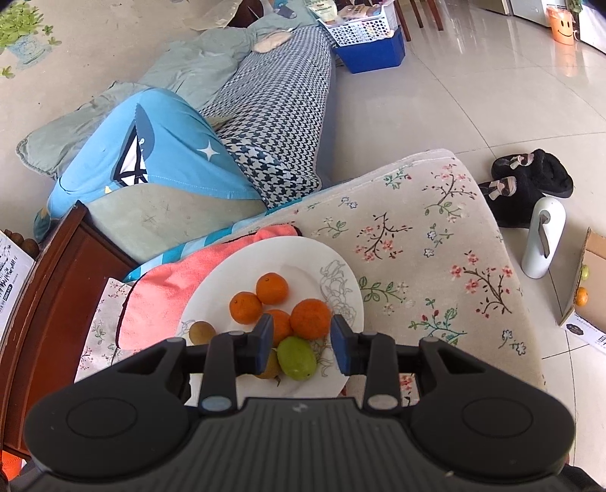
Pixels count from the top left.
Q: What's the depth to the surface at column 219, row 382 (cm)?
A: 6.5 cm.
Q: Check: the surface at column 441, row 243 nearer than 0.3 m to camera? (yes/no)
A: Yes.
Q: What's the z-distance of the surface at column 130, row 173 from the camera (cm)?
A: Estimated at 34.2 cm.
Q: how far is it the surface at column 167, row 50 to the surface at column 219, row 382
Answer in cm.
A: Best guess: 170.1 cm.
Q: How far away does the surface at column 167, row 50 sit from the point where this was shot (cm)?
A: Somewhere near 111.4 cm.
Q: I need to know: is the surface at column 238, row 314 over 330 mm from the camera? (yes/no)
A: No.
